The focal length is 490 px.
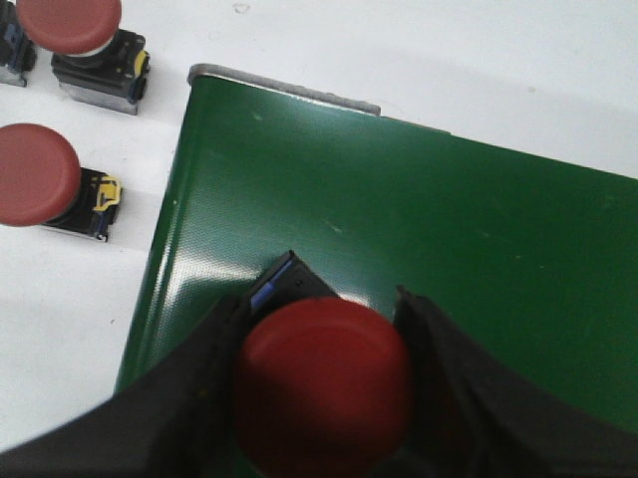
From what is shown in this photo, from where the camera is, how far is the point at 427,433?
98mm

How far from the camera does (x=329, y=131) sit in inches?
7.98

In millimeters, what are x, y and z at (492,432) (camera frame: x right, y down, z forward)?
(25, 31, 72)

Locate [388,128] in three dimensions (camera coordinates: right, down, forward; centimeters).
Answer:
(2.9, -3.7, 20.7)

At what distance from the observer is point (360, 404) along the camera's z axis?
0.331 ft

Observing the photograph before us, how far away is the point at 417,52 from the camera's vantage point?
0.964 feet

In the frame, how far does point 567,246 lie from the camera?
0.212 metres

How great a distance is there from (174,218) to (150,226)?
70 millimetres

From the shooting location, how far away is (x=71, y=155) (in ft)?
0.590

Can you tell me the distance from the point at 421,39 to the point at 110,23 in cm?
17.9

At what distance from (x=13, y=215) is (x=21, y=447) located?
133mm

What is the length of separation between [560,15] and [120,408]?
13.46 inches

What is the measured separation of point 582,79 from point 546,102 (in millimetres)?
31

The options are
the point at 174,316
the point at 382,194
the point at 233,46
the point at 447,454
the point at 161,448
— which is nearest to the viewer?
the point at 161,448

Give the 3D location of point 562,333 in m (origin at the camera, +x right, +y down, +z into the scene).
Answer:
(0.101, 0.048, 0.205)

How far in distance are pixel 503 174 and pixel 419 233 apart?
0.047 meters

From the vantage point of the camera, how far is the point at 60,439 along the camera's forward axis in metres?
0.064

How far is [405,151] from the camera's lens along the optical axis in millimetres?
207

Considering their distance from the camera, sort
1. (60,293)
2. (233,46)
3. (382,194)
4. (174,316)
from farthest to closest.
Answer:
(233,46)
(60,293)
(382,194)
(174,316)

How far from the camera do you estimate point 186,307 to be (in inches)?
7.18

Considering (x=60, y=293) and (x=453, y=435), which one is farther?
(x=60, y=293)

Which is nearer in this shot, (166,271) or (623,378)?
(166,271)
